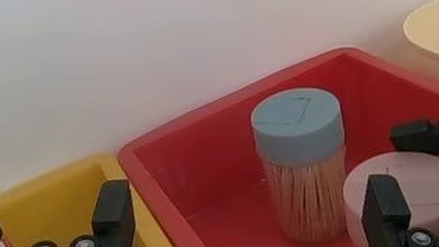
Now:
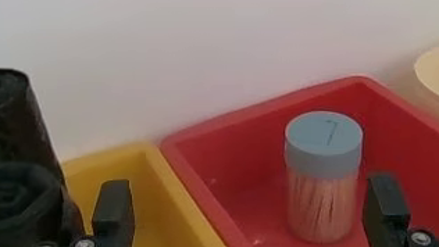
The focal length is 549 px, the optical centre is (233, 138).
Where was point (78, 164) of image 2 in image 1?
[26, 187]
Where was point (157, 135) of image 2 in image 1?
[114, 144]
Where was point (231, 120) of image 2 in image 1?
[197, 116]
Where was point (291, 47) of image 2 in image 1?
[253, 25]
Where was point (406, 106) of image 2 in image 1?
[395, 70]
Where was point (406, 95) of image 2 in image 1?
[401, 61]
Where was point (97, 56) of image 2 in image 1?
[23, 62]
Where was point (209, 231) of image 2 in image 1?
[162, 241]
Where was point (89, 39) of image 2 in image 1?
[8, 44]
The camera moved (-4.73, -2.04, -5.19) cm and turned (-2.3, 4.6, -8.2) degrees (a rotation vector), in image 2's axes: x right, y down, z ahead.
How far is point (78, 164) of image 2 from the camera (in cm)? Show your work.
Same point in image 1: (26, 187)
Lens distortion: small
Corrected for the turn = (26, 187) rotated by (2.3, -4.6, 8.2) degrees = (-29, 132)
Disparity in x = -29 - 78 = -107 px
Pixels from centre = -29 - 233 = -262 px
Depth = (focal length * move right - pixels from centre * move ahead) / disparity = (549 * (-4.73) - (-262) * (-5.19)) / (-107) = (-2596.77 - 1359.78) / (-107) = -3956.55 / (-107) = 37.0 cm
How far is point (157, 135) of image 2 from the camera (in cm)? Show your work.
Same point in image 1: (114, 144)
Lens distortion: small
Corrected for the turn = (114, 144) rotated by (2.3, -4.6, 8.2) degrees = (69, 101)
Disparity in x = 69 - 157 = -88 px
Pixels from centre = 69 - 233 = -164 px
Depth = (focal length * move right - pixels from centre * move ahead) / disparity = (549 * (-4.73) - (-164) * (-5.19)) / (-88) = (-2596.77 - 851.16) / (-88) = -3447.93 / (-88) = 39.2 cm
